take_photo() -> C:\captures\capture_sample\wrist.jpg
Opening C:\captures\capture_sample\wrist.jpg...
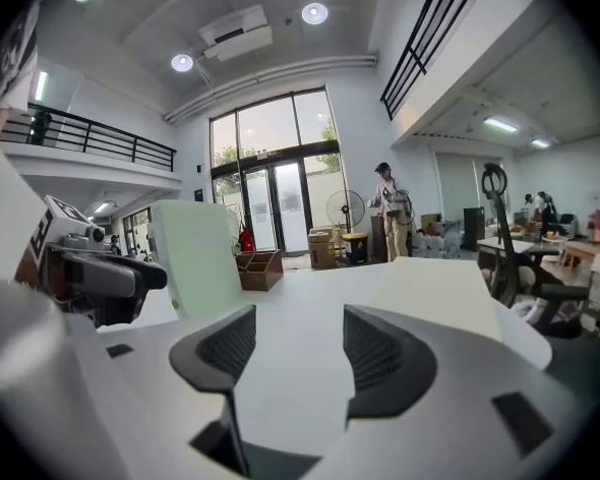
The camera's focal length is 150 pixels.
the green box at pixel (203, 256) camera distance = 0.36 m
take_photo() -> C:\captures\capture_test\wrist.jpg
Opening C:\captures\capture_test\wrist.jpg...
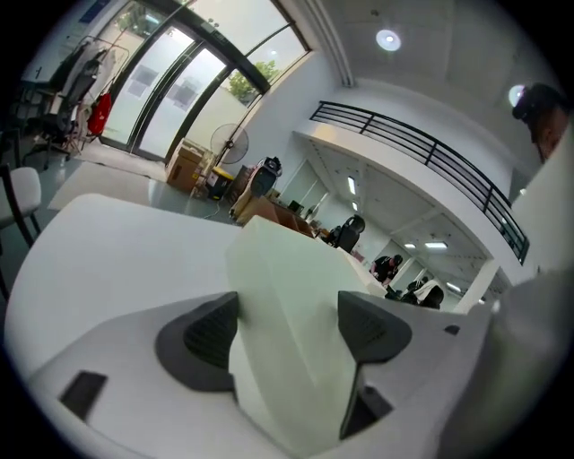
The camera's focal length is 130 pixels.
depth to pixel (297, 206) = 4.92 m
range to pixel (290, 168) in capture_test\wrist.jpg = 4.00 m
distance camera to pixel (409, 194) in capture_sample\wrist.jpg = 2.89 m
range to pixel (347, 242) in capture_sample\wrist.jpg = 2.72 m
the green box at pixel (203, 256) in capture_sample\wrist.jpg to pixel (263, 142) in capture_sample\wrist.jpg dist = 4.03 m
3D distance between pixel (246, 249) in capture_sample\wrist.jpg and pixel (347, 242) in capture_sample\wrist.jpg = 2.20 m
